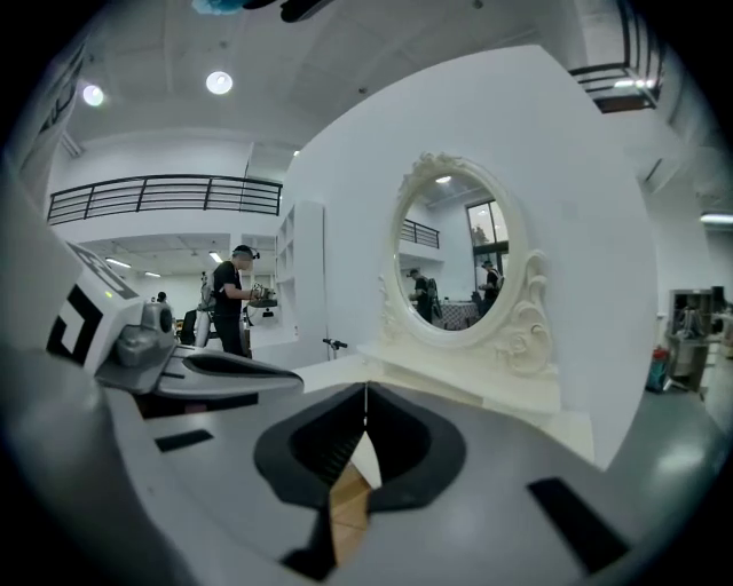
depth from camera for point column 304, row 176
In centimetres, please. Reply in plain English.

Along the camera's viewing axis, point column 304, row 176 is 188.4 cm out.

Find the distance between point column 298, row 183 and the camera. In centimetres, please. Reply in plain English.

Point column 298, row 183 appears at a camera distance of 211.1 cm.

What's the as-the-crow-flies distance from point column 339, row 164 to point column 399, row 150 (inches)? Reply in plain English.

Measured point to point, point column 339, row 164 and point column 399, row 150 are 27.0 in apart.

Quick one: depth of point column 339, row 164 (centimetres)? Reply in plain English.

Relative to the camera, point column 339, row 164 sits at a depth of 113.6 cm.

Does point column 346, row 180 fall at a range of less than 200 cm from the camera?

yep

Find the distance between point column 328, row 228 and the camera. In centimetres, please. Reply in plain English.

The camera sees point column 328, row 228 at a depth of 130.2 cm.

